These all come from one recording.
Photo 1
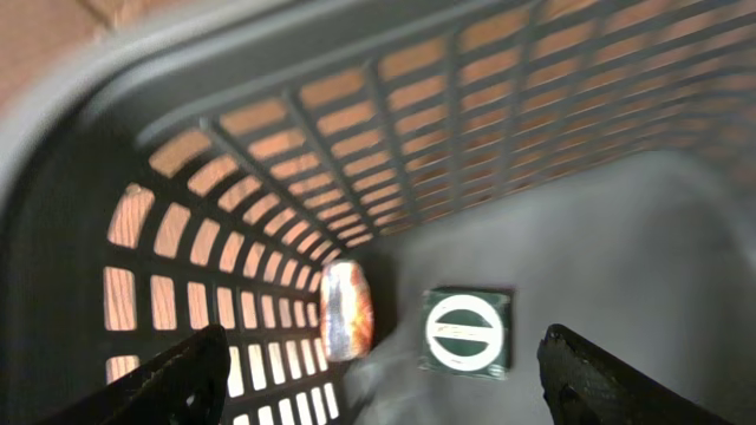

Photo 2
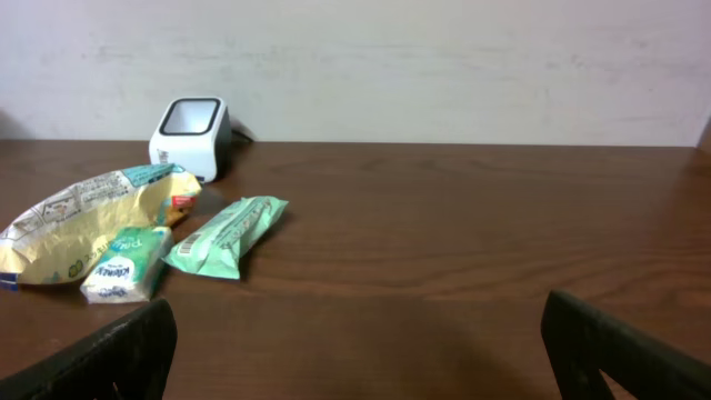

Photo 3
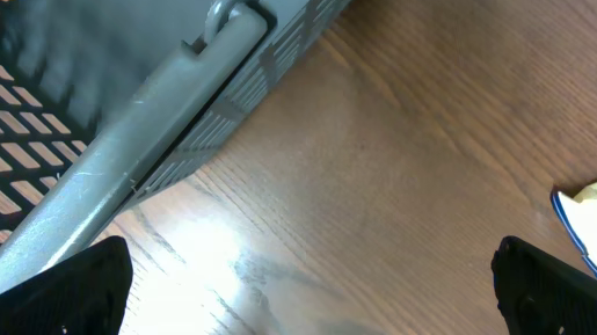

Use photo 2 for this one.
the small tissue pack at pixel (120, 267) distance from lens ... 30 cm.
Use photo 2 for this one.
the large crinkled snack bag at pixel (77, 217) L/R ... Left.
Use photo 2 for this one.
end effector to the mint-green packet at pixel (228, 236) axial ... 22 cm.
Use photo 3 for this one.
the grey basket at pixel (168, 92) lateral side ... Left.
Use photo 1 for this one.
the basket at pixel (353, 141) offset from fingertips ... 1 cm to the left; 2 cm up; 13 cm forward.
